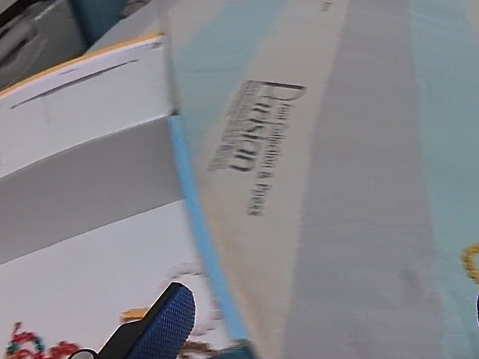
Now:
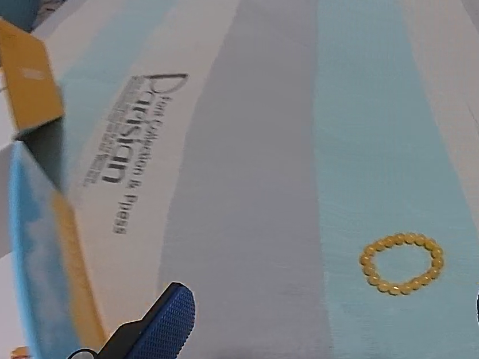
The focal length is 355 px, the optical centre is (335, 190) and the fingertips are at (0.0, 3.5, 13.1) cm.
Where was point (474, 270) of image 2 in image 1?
out of view
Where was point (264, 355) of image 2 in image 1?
[384, 325]
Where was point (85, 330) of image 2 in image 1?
[234, 295]
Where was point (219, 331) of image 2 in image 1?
[348, 302]
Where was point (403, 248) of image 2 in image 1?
out of view
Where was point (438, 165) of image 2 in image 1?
out of view
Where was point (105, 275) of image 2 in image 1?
[239, 251]
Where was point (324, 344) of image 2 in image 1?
[435, 319]
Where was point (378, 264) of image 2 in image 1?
[475, 262]
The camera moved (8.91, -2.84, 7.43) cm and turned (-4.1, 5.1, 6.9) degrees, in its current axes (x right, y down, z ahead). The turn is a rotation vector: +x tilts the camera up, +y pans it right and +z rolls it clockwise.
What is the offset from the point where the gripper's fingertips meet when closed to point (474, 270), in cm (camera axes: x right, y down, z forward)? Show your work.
In image 1: out of view, so can't triangulate
Depth ~ 29.4 cm
Right of the camera ~ 12.5 cm
Down from the camera ~ 7.1 cm
From the fingertips = (right, down, depth) - fingertips = (12.5, 7.1, 29.4) - (0.0, 3.5, 13.1) = (12.5, 3.6, 16.3) cm
Would closing now pinch that exact spot? no
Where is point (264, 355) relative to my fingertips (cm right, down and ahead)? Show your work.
In image 1: (384, 325)
Lens distortion: too large to triangulate
Depth ~ 24.5 cm
Right of the camera ~ -5.4 cm
Down from the camera ~ 12.6 cm
From the fingertips = (right, down, depth) - fingertips = (-5.4, 12.6, 24.5) - (0.0, 3.5, 13.1) = (-5.4, 9.1, 11.4) cm
Would closing now pinch that exact spot? no
